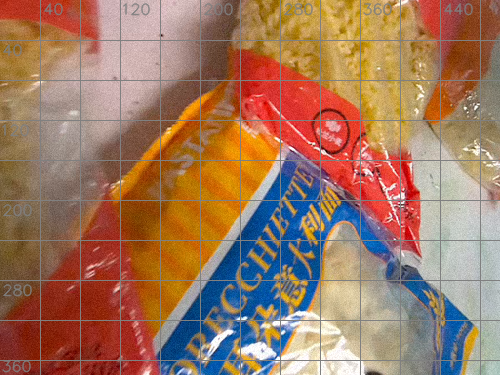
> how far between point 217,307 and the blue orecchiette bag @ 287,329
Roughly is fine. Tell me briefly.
Around 4 cm, point to point.
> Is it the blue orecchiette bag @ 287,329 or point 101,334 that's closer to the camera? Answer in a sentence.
Point 101,334 sits closer.
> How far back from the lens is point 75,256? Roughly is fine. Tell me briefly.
Approximately 13 cm.
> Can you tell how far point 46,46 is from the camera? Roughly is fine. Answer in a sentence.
Its depth is about 13 cm.
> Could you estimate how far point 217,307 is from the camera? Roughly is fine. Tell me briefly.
About 16 cm.
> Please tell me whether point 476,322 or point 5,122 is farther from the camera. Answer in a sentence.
My answer is point 476,322.
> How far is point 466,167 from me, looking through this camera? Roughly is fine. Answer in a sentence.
It's roughly 38 cm from the lens.
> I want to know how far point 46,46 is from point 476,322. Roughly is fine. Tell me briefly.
Roughly 39 cm in a straight line.
